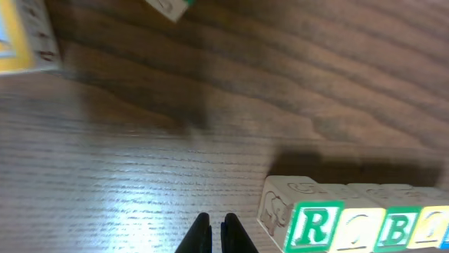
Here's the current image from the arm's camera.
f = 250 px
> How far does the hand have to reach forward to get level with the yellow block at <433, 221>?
45 mm
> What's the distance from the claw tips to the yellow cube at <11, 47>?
86 mm
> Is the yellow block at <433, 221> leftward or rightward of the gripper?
right
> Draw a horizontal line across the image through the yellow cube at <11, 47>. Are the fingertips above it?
no
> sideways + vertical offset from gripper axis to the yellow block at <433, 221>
right: 137 mm, then down: 42 mm
